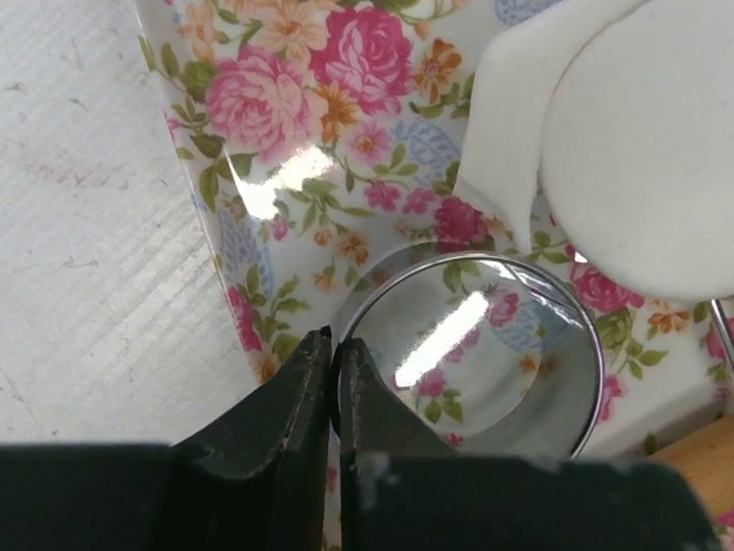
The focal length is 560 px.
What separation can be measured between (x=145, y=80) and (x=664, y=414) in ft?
0.65

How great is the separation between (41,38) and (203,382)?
0.365 feet

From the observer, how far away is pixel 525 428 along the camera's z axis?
177mm

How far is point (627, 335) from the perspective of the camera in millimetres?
184

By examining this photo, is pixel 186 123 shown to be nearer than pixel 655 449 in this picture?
Yes

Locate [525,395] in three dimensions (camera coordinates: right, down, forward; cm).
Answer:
(5.2, 3.9, 18.3)

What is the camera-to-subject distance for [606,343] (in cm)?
18.4

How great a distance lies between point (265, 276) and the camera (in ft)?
0.56

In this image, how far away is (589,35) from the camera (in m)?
0.12

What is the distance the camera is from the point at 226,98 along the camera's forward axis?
163 mm

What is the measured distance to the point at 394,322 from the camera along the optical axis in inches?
6.86

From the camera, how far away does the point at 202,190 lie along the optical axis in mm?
162

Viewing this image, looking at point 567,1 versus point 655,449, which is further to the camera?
point 655,449

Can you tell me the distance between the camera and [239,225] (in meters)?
0.17

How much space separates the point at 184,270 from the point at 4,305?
2.16 inches

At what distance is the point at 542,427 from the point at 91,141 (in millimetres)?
161

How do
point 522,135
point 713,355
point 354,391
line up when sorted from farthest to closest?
point 713,355
point 522,135
point 354,391

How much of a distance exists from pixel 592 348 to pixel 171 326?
0.423 ft

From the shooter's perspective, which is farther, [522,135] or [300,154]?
[300,154]

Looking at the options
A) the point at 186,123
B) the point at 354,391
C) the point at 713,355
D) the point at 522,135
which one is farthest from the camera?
the point at 713,355

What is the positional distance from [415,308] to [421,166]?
0.04 m

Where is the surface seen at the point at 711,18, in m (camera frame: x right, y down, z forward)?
(0.068, -0.051, 0.112)

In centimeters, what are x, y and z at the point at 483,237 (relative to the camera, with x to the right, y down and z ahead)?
(3.6, -1.2, 17.5)
